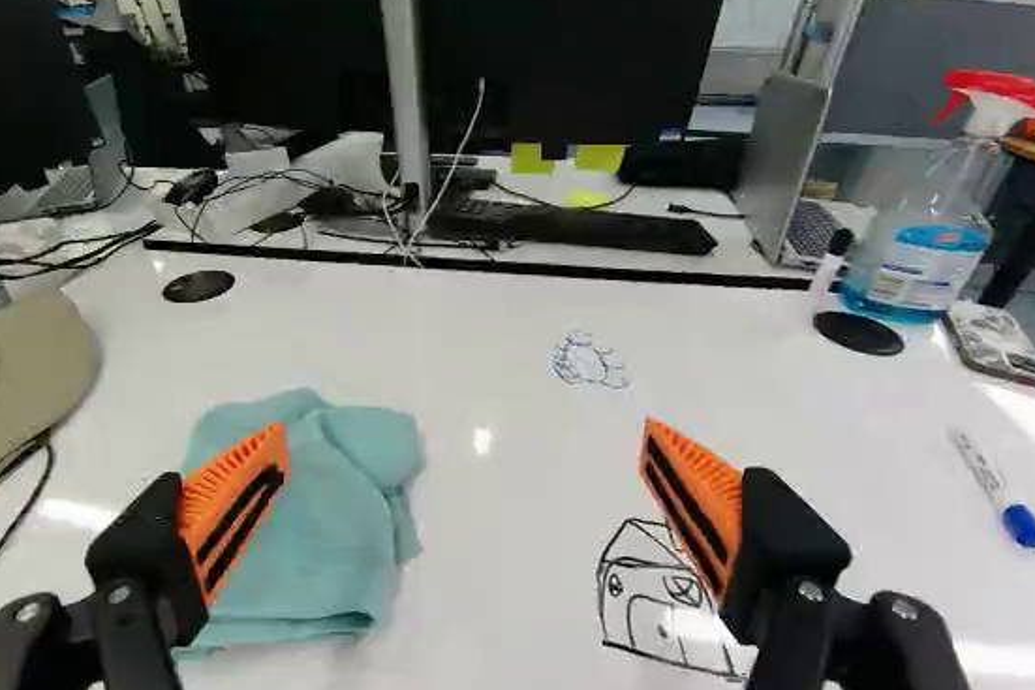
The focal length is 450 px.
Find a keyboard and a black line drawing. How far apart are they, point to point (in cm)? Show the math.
Keyboard: at (476, 219), depth ~ 70.9 cm
Black line drawing: at (581, 363), depth ~ 47.7 cm
Difference in the image plane ~ 23.9 cm
Depth difference = 70.9 - 47.7 = 23.2 cm
Straight-line distance = sqrt(difference in the image plane**2 + depth difference**2) = sqrt(23.9**2 + 23.2**2) = 33.3 cm
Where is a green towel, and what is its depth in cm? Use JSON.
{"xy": [318, 570], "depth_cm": 26.4}
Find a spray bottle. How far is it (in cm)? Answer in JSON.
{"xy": [923, 247], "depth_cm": 48.3}
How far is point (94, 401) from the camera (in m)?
0.427
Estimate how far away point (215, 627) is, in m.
0.239
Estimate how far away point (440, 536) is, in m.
0.316
